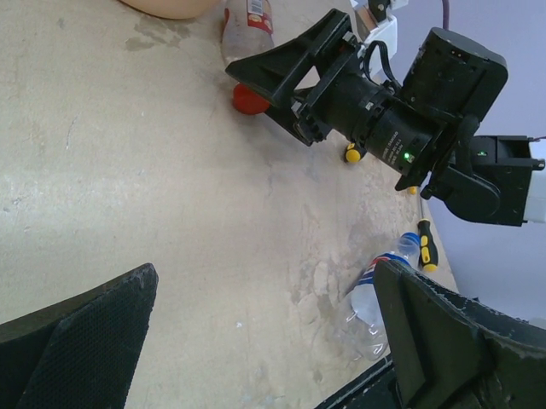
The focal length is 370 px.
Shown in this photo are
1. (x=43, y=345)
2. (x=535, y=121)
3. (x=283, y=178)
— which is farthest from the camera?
(x=535, y=121)

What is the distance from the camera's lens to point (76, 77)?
29.6cm

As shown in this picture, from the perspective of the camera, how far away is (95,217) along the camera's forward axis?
268 mm

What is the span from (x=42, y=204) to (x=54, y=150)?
0.139 feet

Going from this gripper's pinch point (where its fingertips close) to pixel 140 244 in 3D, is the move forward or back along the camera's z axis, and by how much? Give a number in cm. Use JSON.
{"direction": "forward", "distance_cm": 13.6}

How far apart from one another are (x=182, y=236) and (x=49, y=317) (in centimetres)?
22.3

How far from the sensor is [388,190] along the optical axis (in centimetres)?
61.7

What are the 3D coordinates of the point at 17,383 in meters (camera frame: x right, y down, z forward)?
(-0.047, 0.033, 0.069)

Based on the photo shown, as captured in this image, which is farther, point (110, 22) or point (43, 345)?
point (110, 22)

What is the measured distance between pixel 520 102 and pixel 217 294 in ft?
2.15

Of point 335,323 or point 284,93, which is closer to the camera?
point 284,93

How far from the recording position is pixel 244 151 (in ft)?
1.32

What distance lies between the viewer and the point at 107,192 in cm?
28.1

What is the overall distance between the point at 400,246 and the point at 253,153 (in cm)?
25.1

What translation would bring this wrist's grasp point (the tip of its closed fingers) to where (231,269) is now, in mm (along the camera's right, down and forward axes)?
(-37, 34, 186)

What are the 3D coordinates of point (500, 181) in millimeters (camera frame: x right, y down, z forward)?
(182, -19, 282)

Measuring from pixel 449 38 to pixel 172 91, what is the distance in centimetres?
24.8

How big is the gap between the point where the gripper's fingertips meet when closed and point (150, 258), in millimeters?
167

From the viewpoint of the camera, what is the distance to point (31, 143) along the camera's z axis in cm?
25.6

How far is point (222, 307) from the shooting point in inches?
12.35

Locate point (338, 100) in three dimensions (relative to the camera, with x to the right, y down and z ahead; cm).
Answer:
(6.0, -9.5, 33.5)

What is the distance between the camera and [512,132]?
65.4 cm

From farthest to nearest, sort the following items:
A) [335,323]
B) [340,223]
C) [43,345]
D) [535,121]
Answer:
1. [535,121]
2. [340,223]
3. [335,323]
4. [43,345]

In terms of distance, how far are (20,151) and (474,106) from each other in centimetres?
33.0

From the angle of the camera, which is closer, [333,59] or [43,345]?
[43,345]

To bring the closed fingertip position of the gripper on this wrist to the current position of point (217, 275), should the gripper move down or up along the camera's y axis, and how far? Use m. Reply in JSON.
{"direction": "down", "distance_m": 0.037}

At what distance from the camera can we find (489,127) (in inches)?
26.86
